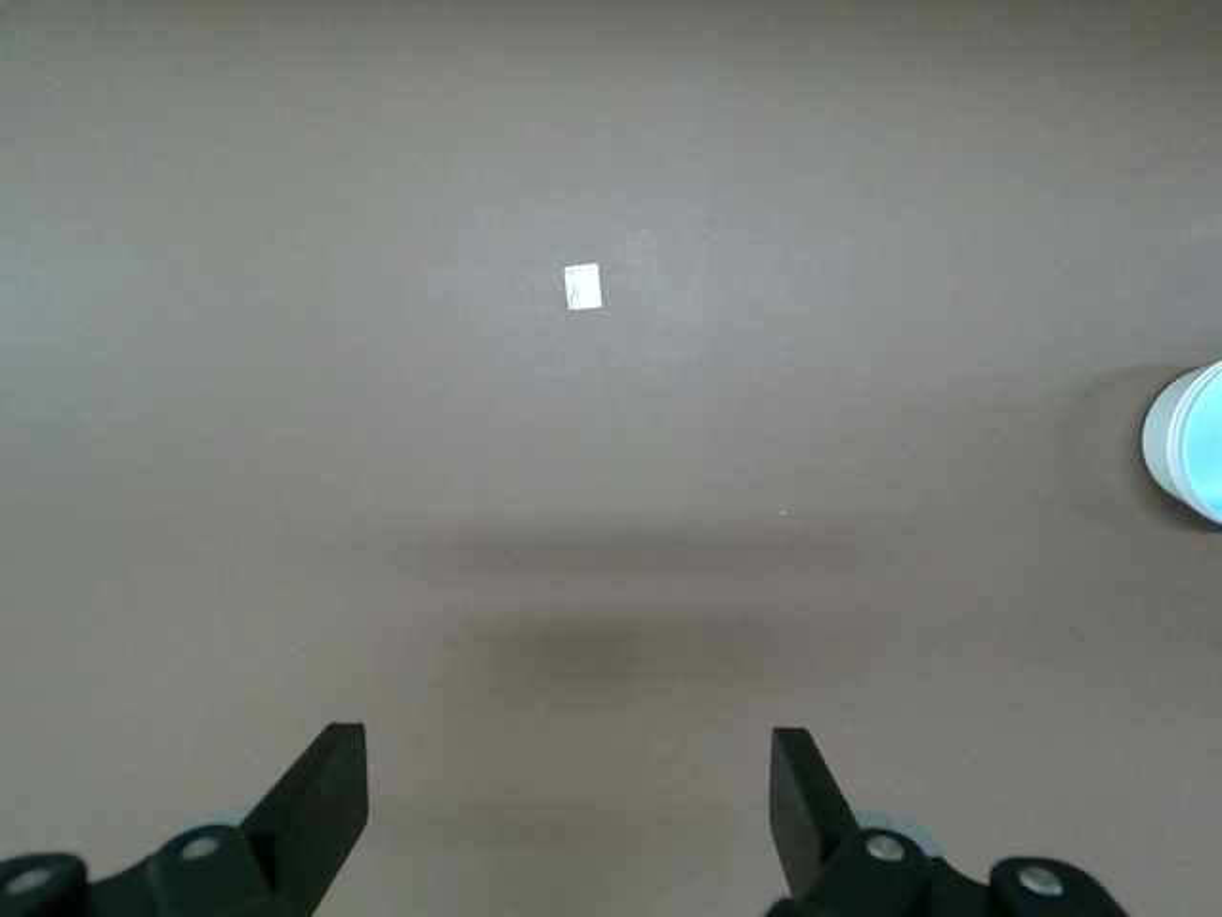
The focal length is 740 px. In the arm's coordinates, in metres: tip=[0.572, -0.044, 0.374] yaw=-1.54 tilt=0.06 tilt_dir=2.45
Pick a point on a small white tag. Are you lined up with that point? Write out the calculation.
Small white tag: at (583, 287)
Going straight down, the gripper lands at: (623, 482)
Offset right in the picture: about -0.027 m
Offset up in the picture: about 0.140 m
Picture right, in the arm's axes = (cos(yaw), sin(yaw)) = (cos(-1.54), sin(-1.54)) = (0.031, -1.000)
Picture up, in the arm's axes = (-sin(yaw), cos(yaw)) = (1.000, 0.031)
Move = offset right * picture right + offset up * picture up = -0.027 * (0.031, -1.000) + 0.140 * (1.000, 0.031) = (0.139, 0.031) m
New position = tip + move = (0.572, -0.044) + (0.139, 0.031) = (0.711, -0.013) m
Distance to move = sqrt(0.139^2 + 0.031^2) = 0.142 m
Lined up (within 0.02 m)? 0.142 >= 0.02, so no
